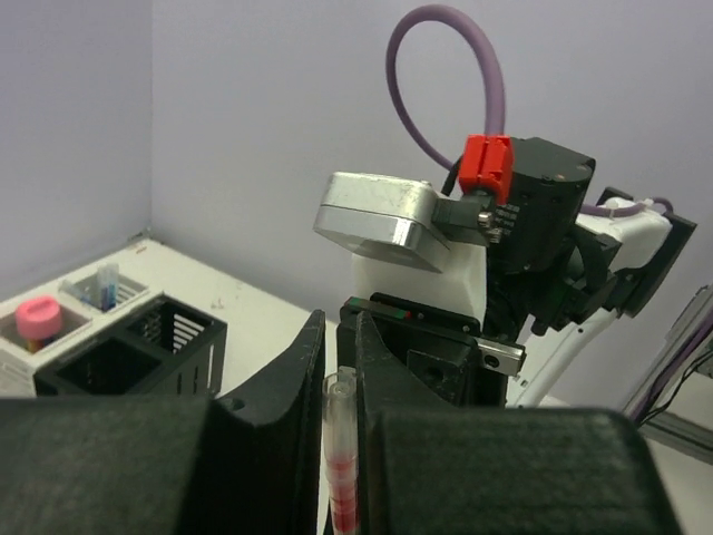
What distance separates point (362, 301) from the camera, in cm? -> It's about 18.9 cm away.
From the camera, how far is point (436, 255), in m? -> Close to 0.152 m.
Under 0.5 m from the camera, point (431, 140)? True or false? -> false
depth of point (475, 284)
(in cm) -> Maybe 16.7 cm.
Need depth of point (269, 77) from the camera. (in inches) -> Estimated at 29.9 in.
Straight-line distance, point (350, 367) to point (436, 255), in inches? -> ~2.4 in
